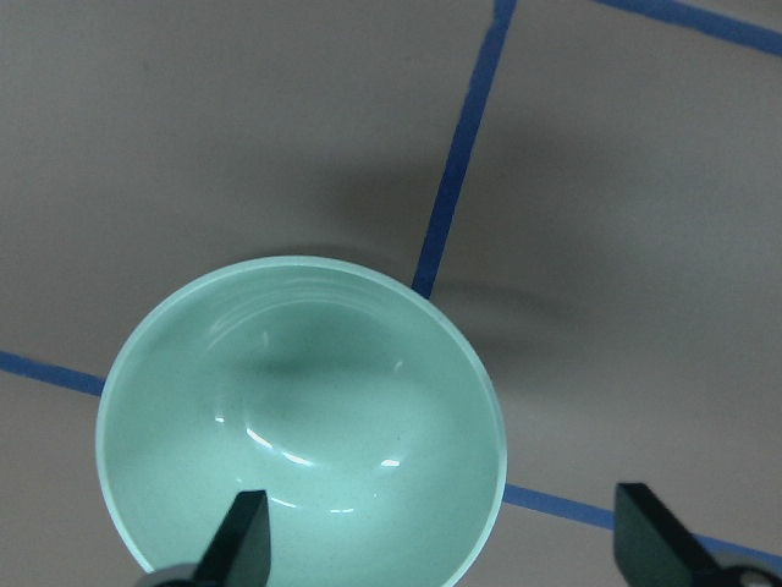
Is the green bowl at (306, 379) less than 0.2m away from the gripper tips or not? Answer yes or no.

yes

